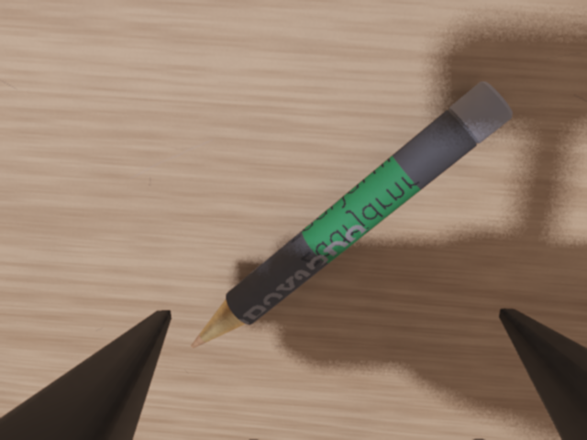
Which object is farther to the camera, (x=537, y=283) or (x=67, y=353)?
(x=67, y=353)

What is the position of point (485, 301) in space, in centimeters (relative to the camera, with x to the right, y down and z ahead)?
(7.1, 3.0, 19.7)

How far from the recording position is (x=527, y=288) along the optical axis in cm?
19.4

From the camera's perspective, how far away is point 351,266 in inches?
7.63

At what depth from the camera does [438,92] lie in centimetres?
17.0

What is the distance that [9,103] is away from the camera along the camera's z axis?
178 mm

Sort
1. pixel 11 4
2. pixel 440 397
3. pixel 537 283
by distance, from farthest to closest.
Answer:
1. pixel 440 397
2. pixel 537 283
3. pixel 11 4

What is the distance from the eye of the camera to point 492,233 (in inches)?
7.35

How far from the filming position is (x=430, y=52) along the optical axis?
0.166 m

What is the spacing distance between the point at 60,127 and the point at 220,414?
0.425 ft

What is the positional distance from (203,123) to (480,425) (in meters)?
0.163

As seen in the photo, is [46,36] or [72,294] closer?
[46,36]

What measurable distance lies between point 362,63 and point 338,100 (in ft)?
0.045

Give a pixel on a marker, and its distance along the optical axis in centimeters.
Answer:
(362, 208), 17.0 centimeters

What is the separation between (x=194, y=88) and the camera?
6.81 inches

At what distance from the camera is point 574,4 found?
0.159 meters

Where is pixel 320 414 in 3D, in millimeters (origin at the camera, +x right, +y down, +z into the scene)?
(11, 81, 219)

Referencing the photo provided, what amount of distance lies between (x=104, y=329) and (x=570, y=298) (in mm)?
178
